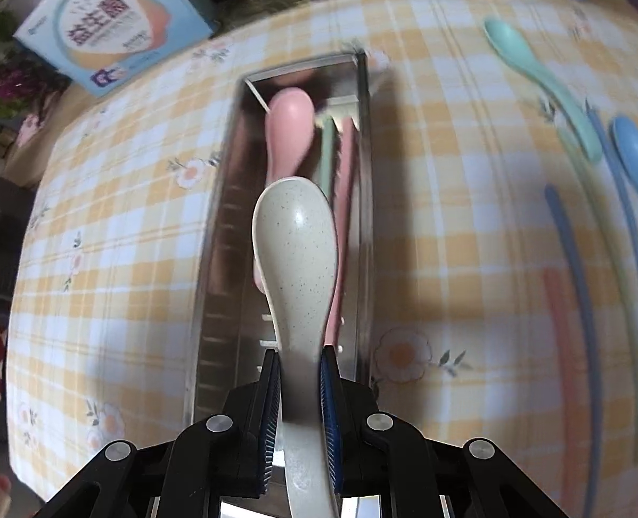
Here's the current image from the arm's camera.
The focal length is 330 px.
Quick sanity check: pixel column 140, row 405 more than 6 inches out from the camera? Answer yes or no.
Yes
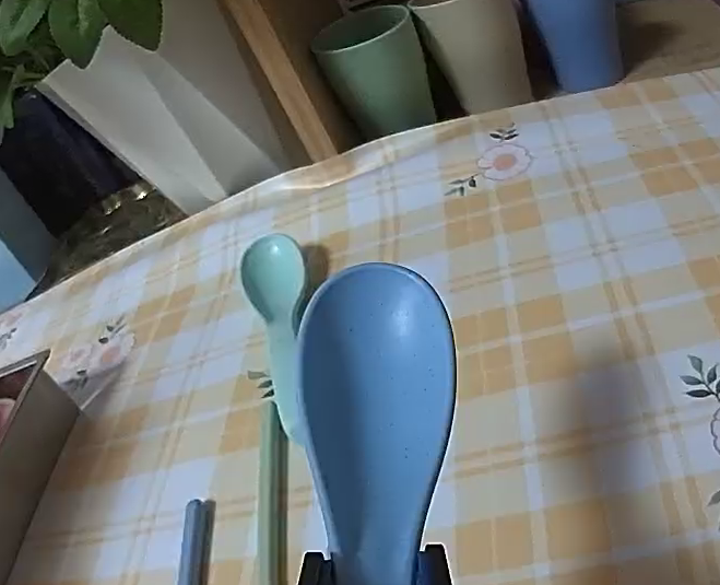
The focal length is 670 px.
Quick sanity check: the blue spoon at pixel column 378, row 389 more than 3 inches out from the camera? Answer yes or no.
Yes
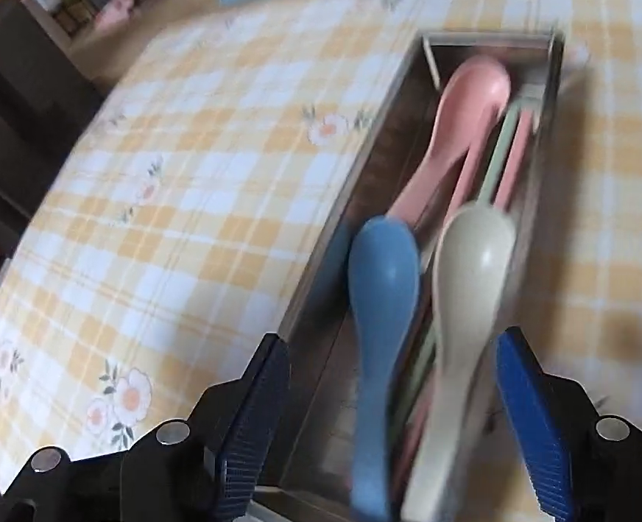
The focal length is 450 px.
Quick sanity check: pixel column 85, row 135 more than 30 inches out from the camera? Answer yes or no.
No
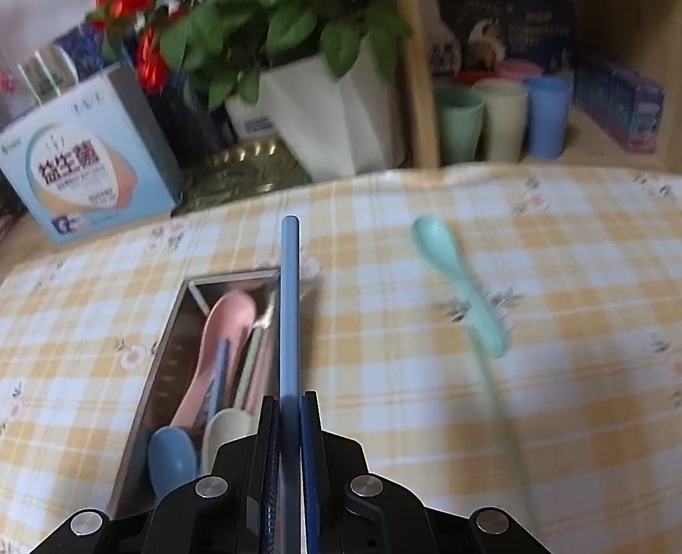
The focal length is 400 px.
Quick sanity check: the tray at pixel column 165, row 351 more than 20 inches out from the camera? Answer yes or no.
No
